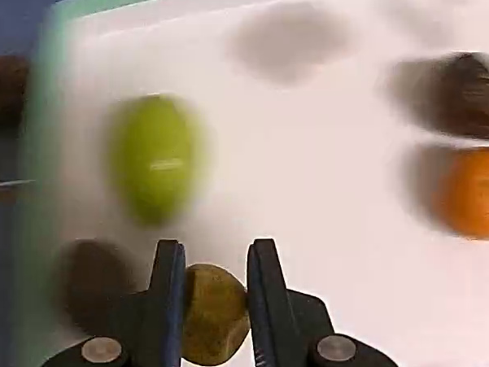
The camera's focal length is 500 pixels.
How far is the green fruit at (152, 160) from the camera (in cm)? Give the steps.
Physical span ≈ 5.3 cm
Edge pixels: (143, 225), (162, 94)
Apparent span = √((162 − 143)² + (225 − 94)²) = 132 px
Depth = focal length × physical span / apparent span = 500 × 5.3 / 132 = 20.1 cm
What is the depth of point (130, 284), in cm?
17.5
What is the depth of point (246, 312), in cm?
11.2
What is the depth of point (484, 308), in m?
0.163
